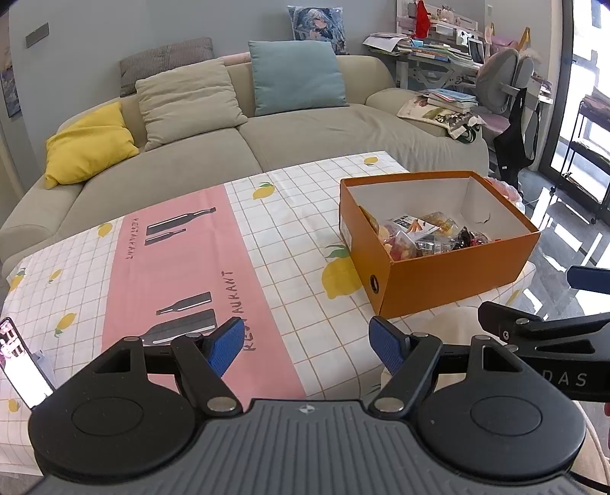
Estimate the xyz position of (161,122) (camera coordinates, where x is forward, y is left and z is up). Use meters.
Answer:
(0.969, 0.598, 0.548)

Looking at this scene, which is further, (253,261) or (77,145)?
(77,145)

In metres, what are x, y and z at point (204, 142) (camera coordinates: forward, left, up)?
(0.947, 0.379, 0.414)

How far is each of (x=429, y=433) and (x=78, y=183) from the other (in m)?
1.31

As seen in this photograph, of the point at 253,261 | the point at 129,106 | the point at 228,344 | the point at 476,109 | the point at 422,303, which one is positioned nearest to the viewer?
the point at 228,344

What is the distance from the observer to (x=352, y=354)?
35.5 centimetres

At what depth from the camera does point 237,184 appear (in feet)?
2.34

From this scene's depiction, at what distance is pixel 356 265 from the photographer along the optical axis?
460mm

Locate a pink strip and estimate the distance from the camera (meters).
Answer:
[183, 274], 0.477 meters

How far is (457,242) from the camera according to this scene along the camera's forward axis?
39.9 cm

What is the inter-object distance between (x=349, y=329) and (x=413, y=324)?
0.306 ft

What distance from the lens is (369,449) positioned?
0.151 feet

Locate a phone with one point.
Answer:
[19,365]

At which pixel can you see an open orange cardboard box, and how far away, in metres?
[453, 274], 0.354 metres

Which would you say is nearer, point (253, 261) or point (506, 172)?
point (253, 261)

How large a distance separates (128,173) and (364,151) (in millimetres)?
819

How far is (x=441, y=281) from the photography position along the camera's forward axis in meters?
0.36

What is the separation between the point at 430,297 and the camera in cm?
37.9

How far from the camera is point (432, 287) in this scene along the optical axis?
0.36m

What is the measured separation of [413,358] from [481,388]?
2.6 cm
